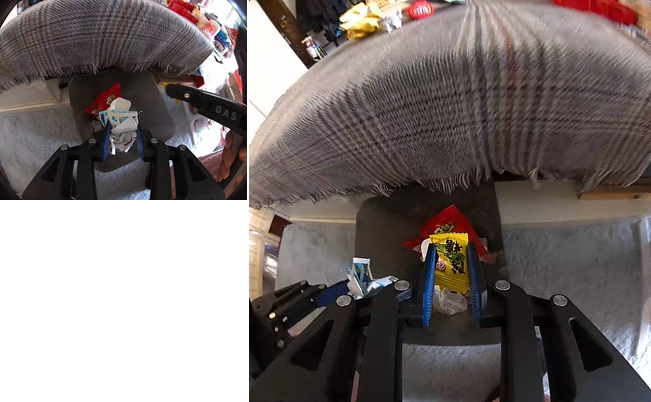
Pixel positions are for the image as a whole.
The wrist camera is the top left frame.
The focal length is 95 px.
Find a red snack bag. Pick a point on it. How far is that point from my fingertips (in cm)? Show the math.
Where the fingertips would meet: at (123, 123), depth ≈ 13.1 cm
Red snack bag: at (105, 100), depth ≈ 26.8 cm
Ahead = object depth - fingertip depth = 26.8 - 13.1 = 13.7 cm
Right of the fingertips ≈ -5.2 cm
Down from the fingertips ≈ -3.2 cm
Distance = √(ahead² + right² + down²) = √(13.7² + (-5.2)² + (-3.2)²) = 15.0 cm
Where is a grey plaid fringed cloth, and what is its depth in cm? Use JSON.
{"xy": [107, 35], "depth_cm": 10.6}
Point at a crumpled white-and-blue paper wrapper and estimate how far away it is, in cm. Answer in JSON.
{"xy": [121, 119], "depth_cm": 11.8}
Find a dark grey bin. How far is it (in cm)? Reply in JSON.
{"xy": [154, 107], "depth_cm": 20.1}
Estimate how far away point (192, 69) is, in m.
0.230
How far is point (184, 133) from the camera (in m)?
0.459
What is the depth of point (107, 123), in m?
0.112
